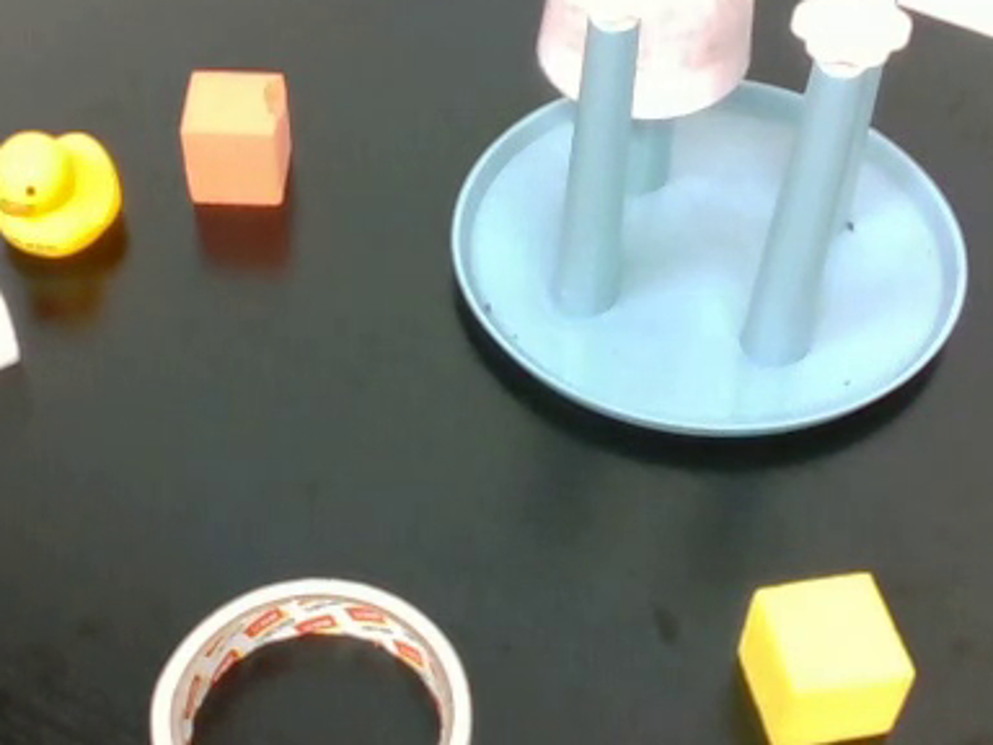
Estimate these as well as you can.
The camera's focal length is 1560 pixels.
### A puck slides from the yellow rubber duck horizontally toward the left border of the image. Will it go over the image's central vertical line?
no

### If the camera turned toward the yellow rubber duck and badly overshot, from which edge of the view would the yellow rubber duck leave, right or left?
right

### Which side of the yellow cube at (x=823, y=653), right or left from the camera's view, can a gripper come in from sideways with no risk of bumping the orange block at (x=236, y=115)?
right

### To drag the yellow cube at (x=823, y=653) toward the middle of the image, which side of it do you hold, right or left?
left

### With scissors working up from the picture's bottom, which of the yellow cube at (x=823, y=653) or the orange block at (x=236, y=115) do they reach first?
the yellow cube

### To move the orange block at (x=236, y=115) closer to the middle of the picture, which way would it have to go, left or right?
right

